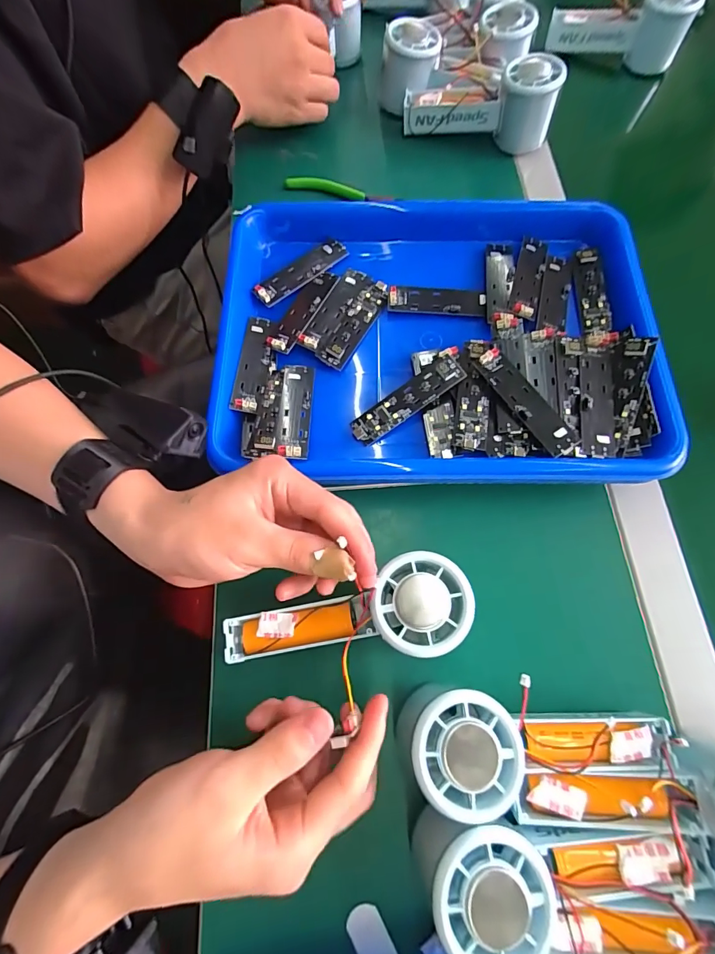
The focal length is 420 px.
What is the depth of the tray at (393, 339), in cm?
32.9
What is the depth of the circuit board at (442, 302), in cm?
34.8
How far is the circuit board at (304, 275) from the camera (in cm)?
35.7
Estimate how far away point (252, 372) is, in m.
0.318
